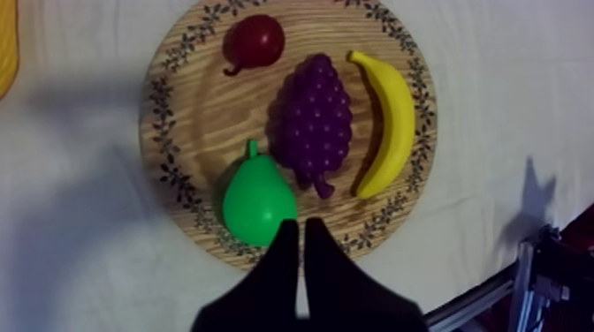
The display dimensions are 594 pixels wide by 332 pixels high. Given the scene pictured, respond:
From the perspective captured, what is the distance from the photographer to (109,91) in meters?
0.29

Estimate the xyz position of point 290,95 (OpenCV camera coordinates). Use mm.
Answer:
(-6, -69, 321)

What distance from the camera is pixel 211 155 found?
0.33m

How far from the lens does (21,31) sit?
0.25 metres

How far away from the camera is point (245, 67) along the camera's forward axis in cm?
31.4

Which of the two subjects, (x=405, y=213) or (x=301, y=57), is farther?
(x=405, y=213)

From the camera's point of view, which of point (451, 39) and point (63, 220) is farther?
point (451, 39)

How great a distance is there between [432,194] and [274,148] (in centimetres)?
21.8

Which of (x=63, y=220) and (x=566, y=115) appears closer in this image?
(x=63, y=220)

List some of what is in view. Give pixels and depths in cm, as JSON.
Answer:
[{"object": "pear", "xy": [256, 198], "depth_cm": 29.3}]

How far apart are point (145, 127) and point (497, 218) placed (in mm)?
500

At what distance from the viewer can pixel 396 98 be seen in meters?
0.35

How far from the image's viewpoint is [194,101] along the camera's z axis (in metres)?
0.31

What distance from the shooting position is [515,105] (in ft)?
1.51

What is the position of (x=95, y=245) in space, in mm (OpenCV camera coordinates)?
(-207, 80, 303)

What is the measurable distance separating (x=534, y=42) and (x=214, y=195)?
58.5 centimetres

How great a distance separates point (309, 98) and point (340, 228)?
0.15 meters

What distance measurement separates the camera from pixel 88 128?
0.952 ft
